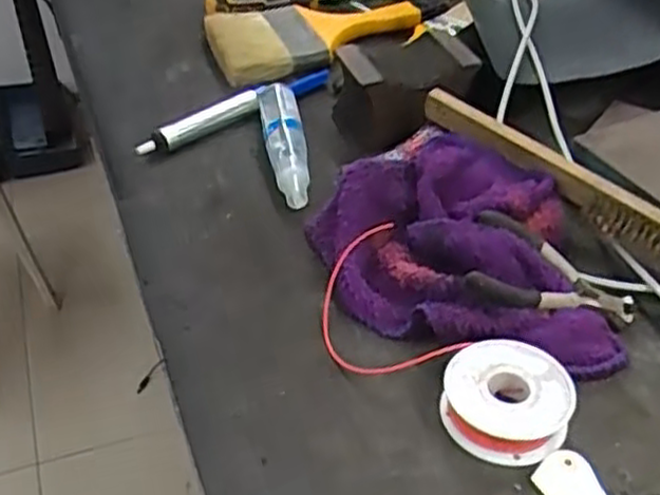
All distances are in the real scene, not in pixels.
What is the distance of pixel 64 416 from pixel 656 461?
1.13m

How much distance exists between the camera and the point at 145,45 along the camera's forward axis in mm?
746

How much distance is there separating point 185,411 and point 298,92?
343 mm

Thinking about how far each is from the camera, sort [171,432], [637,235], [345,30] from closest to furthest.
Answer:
[637,235]
[345,30]
[171,432]

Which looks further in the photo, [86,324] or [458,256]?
[86,324]

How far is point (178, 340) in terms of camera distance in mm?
443

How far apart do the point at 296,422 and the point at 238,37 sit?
40.1 cm

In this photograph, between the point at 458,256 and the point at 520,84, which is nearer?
the point at 458,256

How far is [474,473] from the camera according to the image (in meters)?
0.38

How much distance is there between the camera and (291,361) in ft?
1.42

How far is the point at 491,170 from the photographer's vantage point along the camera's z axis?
0.51m

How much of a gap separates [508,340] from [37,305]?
4.342 ft

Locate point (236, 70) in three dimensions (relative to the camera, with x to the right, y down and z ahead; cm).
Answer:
(-7.9, -14.9, 65.6)

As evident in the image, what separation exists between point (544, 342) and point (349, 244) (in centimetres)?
12.6

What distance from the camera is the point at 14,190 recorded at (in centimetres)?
190.2

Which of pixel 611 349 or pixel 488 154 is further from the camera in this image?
pixel 488 154

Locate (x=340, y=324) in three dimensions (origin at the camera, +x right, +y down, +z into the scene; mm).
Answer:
(6, 44, 449)

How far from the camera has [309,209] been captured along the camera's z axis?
0.53m

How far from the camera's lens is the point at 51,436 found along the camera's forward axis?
4.248ft

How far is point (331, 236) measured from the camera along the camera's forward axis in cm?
49.7

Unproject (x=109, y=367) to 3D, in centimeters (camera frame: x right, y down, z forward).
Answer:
(-39.2, 21.4, 136.7)

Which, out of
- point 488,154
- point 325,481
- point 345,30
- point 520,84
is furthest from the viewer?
point 345,30

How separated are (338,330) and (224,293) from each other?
0.08 m
